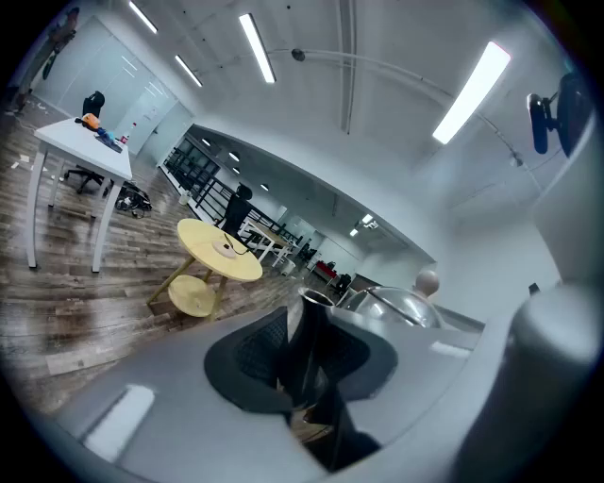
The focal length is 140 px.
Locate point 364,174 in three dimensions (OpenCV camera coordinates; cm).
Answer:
(120.5, -122.1, 239.6)

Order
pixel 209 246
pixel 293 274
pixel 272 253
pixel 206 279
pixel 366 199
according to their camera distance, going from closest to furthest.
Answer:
1. pixel 209 246
2. pixel 206 279
3. pixel 366 199
4. pixel 293 274
5. pixel 272 253

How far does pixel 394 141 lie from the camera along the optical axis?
2154 millimetres

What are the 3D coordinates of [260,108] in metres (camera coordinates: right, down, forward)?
(-1.135, -3.691, 3.112)

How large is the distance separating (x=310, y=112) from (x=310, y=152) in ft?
4.042

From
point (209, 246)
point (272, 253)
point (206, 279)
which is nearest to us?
point (209, 246)

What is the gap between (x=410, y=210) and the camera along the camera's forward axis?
2166mm

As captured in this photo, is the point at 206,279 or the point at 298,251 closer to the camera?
the point at 206,279

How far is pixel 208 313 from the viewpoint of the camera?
84.3 cm

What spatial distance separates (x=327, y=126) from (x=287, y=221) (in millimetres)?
4216

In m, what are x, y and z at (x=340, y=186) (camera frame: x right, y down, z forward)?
(0.725, -0.963, 2.447)

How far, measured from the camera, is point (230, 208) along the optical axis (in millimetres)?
1905

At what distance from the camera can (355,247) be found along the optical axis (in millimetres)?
5604

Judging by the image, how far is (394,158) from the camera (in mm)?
2276

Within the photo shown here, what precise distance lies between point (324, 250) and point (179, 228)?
5.560m

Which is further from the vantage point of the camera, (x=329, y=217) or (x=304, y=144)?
(x=329, y=217)

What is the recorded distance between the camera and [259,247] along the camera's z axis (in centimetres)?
421.9

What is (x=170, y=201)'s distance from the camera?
2.503m

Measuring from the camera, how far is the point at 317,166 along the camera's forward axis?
2.586 metres

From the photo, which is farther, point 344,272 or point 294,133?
point 344,272

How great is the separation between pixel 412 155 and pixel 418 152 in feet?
0.415

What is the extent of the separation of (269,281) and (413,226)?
2.916m

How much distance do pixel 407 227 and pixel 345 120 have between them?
7.740ft
